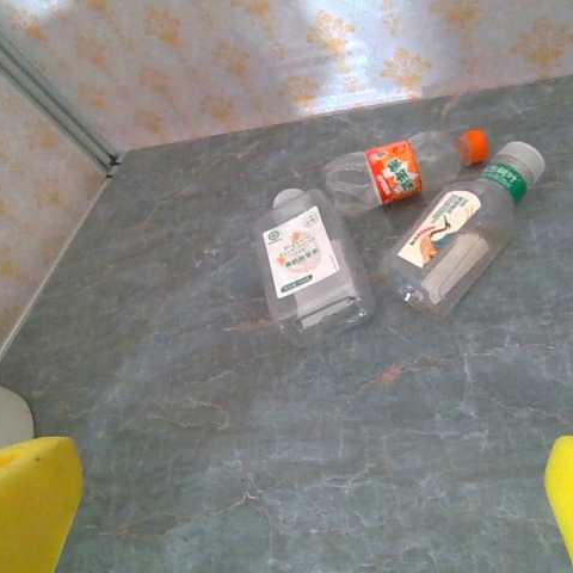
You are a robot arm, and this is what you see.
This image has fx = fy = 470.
To fix the centring error on the orange-label bottle located at (393,164), should the camera be rotated right or left? Return JSON.
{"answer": "right"}
To hold on to the orange-label bottle located at (393,164) with a single half-width crop, which side should I cut away, left or right? Return JSON.
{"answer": "left"}
